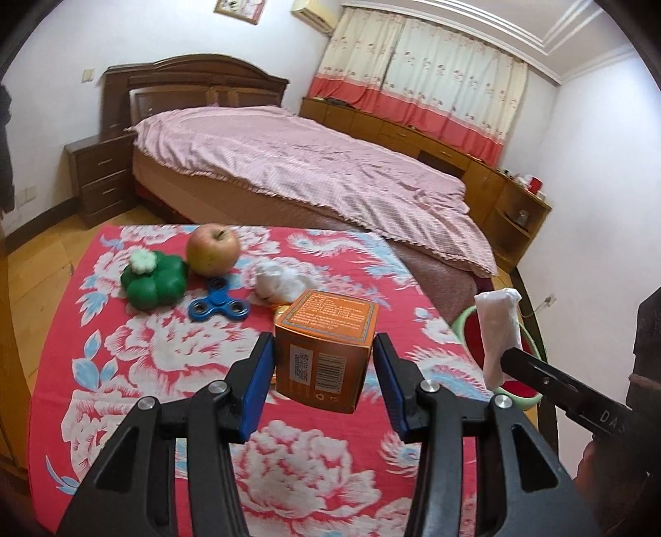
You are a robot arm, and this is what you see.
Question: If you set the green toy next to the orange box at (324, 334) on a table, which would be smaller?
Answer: orange box

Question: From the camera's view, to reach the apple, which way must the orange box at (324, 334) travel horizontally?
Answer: left

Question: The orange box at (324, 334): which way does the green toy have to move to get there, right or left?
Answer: right

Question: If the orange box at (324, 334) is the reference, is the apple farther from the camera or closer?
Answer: farther

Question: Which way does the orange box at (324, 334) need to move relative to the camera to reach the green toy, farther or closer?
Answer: farther

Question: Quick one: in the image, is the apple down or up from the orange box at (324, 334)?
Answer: up

